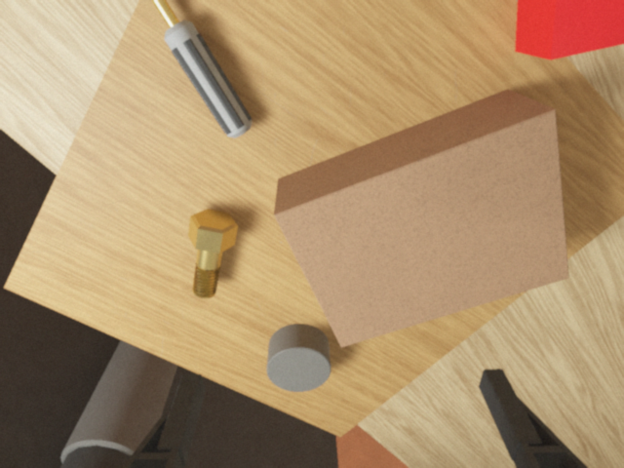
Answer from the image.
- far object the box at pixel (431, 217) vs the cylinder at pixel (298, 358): the cylinder
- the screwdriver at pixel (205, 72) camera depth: 24 centimeters
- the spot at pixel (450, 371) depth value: 42 centimeters
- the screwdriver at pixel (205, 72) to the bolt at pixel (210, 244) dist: 12 centimeters
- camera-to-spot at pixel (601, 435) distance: 48 centimeters
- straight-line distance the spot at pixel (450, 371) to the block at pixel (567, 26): 33 centimeters
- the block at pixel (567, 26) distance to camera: 21 centimeters
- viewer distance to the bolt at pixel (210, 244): 29 centimeters
